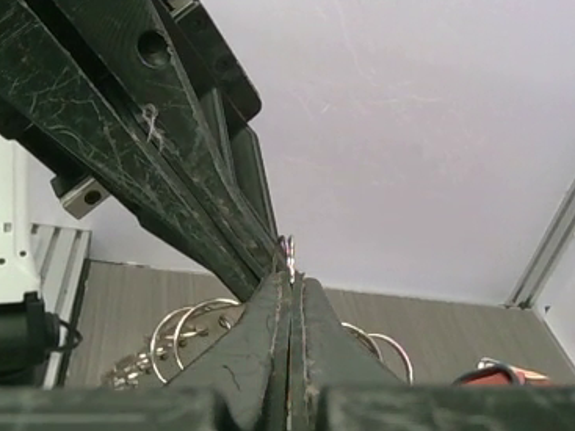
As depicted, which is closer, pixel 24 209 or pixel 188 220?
pixel 188 220

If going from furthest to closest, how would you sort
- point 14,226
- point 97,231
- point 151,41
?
point 97,231
point 14,226
point 151,41

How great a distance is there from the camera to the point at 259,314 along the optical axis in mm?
114

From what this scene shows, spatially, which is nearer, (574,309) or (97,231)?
(97,231)

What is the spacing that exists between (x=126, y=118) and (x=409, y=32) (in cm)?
69.4

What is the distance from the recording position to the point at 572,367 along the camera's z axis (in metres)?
0.904

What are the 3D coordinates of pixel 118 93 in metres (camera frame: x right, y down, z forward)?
(-0.044, -0.032, 0.163)

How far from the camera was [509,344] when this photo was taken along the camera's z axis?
36.00 inches

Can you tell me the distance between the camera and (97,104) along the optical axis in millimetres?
158

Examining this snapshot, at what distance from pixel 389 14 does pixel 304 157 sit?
223 millimetres

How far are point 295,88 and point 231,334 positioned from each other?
736 millimetres

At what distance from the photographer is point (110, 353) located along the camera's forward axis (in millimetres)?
720

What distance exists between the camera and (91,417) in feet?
0.112

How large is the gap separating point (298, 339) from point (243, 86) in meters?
0.130

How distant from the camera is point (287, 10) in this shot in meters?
0.760

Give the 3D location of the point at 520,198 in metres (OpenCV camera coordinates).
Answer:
(0.364, -0.027, 0.950)

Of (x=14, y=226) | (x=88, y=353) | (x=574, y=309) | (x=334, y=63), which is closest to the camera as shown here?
(x=14, y=226)

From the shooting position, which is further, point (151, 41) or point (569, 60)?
point (569, 60)

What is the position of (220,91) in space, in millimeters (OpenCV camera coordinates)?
(-22, -41, 203)

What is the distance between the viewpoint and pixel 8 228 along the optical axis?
53.3 centimetres

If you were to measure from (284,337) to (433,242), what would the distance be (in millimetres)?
905

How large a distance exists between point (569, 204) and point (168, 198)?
3.021ft

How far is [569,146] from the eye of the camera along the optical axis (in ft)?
2.984
